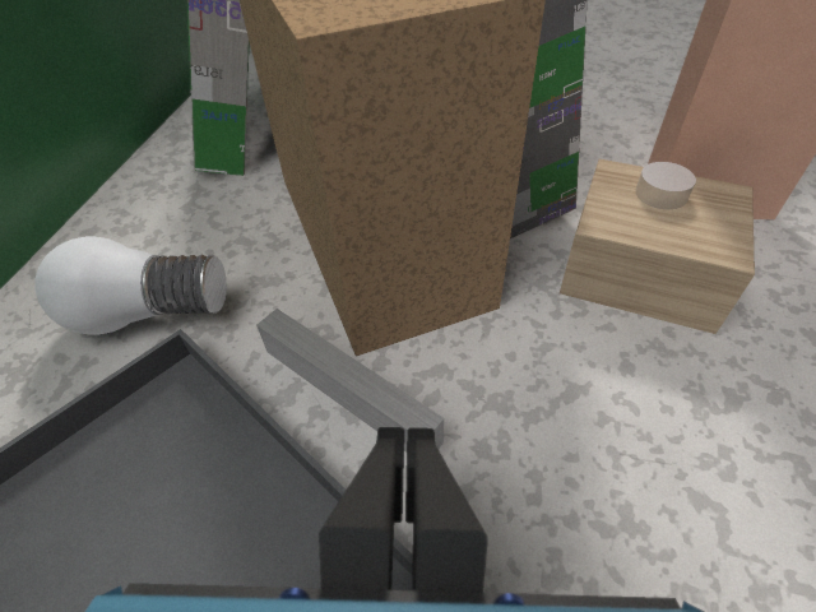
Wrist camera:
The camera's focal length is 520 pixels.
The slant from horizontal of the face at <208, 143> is 90 deg.
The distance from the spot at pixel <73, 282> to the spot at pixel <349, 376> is 11.7 cm.
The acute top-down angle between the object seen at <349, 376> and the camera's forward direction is 50 deg.
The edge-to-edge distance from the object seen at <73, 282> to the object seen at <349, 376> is 2.3 cm.
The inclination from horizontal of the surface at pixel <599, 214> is 0 deg.
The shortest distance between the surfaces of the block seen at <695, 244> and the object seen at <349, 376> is 9.4 cm.
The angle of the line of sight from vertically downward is 42 deg.
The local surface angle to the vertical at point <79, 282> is 46 deg.
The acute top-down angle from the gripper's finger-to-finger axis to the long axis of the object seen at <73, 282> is 0 deg.
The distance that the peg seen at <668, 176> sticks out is 1.0 cm.
